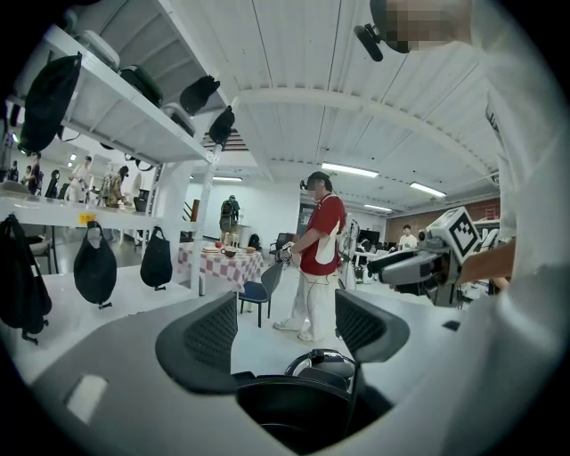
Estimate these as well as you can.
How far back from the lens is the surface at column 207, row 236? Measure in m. roughly 4.32 m
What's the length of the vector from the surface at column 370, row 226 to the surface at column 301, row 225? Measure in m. roughly 2.60 m
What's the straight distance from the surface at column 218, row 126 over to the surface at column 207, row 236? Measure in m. roughly 4.47 m
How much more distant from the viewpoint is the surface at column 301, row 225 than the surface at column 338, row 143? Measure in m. roughly 2.52 m
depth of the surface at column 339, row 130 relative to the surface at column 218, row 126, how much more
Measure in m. roughly 1.27 m
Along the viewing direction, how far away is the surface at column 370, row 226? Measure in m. roughly 4.52 m
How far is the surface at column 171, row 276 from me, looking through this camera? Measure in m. roughly 0.46 m
